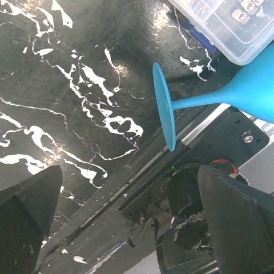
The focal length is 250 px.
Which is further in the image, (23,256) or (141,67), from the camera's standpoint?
(141,67)

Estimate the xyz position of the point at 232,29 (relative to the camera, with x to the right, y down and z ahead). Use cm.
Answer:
(6.8, -7.7, 17.8)

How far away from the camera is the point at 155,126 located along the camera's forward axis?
266 mm

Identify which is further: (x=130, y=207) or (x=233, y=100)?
(x=130, y=207)

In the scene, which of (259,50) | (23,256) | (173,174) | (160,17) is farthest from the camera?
(173,174)

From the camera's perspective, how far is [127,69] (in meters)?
0.229

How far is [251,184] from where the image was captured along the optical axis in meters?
0.330

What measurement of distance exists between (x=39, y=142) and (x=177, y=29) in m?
0.177

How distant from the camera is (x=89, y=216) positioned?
13.30 inches

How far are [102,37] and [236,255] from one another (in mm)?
188

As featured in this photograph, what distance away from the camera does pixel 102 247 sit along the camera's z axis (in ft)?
1.246

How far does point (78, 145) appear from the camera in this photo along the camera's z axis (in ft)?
0.885

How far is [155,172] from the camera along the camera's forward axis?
0.302 m

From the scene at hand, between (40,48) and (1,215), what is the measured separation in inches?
6.65

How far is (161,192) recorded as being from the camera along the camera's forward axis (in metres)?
0.315

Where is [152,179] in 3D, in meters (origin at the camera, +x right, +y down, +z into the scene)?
(0.019, 0.053, 0.307)

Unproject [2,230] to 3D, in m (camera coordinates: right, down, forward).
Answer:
(-0.046, 0.032, 0.083)

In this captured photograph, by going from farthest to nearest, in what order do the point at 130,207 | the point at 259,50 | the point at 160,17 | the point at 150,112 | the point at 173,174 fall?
1. the point at 130,207
2. the point at 173,174
3. the point at 150,112
4. the point at 160,17
5. the point at 259,50

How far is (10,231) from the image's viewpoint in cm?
8.8

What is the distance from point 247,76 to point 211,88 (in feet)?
0.174

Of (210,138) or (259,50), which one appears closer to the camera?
(259,50)

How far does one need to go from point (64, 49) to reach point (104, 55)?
0.112 ft

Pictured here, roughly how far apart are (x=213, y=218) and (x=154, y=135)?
158 mm
